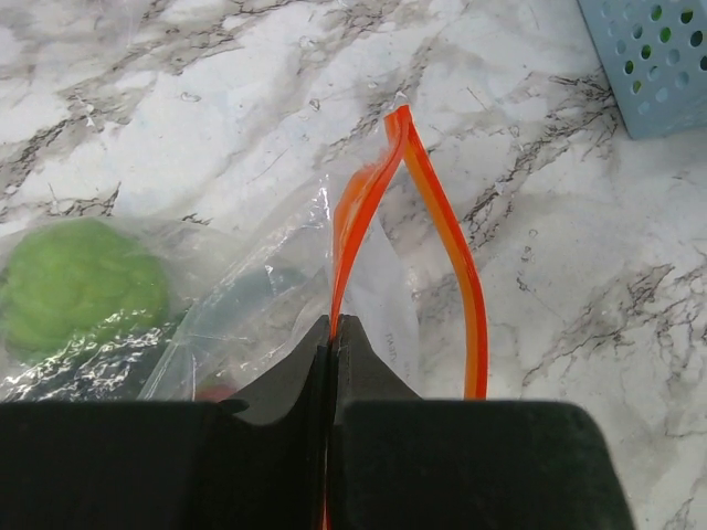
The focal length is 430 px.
how far away is the bag seen at (260, 293) from the camera in this shot
Roughly is fine.
Depth: 248 millimeters.
Tell me if the surface at (297, 364) is nearer to the camera than 40 millimeters.
no
camera to the surface at (62, 360) distance pls
Roughly is fine.
The depth is 203 millimeters.
From the camera's point of view, is the surface at (305, 67) more than 220 millimeters away?
yes
